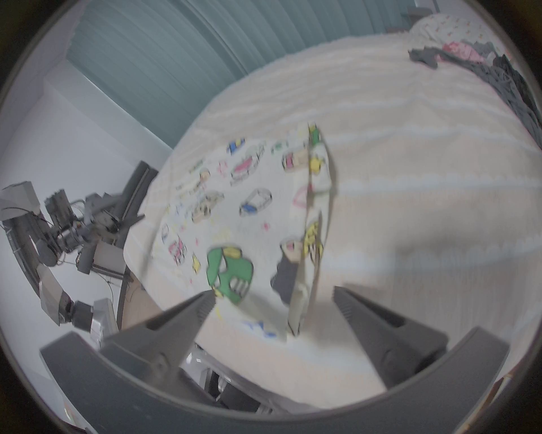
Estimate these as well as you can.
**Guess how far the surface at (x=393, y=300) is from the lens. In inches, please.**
3.1 inches

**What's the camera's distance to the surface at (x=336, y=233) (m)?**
0.124 meters

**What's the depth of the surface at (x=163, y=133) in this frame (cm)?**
165.8 centimeters

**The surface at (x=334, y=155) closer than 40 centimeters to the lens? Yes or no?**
Yes

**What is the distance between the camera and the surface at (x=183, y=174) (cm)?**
41.1 centimeters

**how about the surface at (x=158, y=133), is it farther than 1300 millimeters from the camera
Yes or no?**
Yes

